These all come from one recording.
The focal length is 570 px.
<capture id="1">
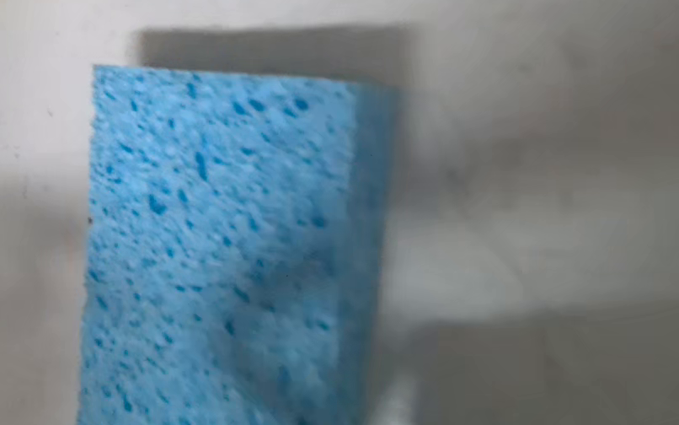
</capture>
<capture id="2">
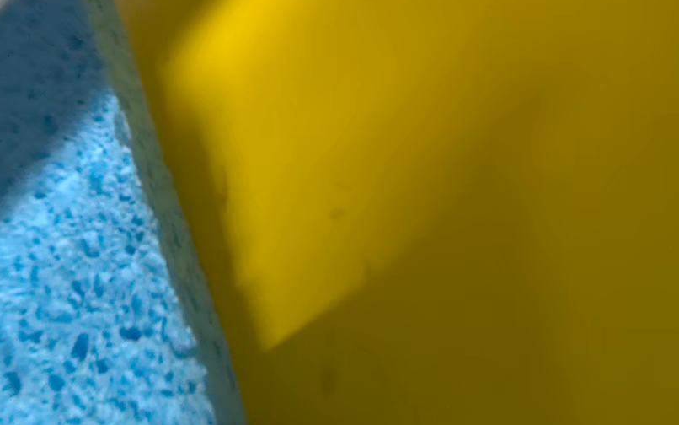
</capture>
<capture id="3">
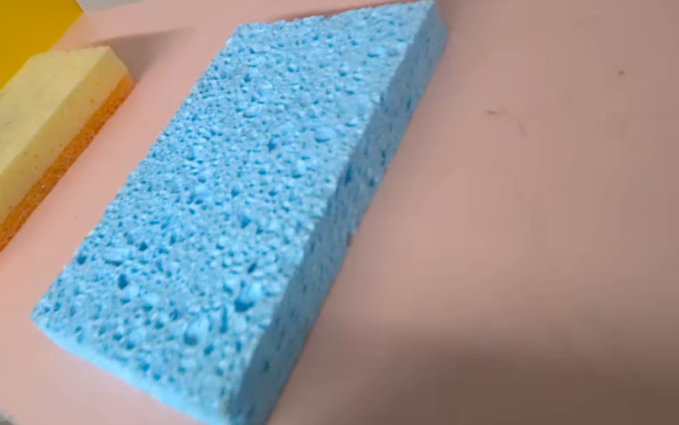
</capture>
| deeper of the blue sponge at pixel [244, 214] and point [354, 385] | The blue sponge at pixel [244, 214]. |
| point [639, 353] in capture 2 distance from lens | 7.7 cm. |
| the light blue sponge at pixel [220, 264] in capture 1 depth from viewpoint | 11.4 cm. |
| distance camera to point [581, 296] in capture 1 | 9.6 cm. |
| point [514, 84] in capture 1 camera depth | 9.6 cm. |
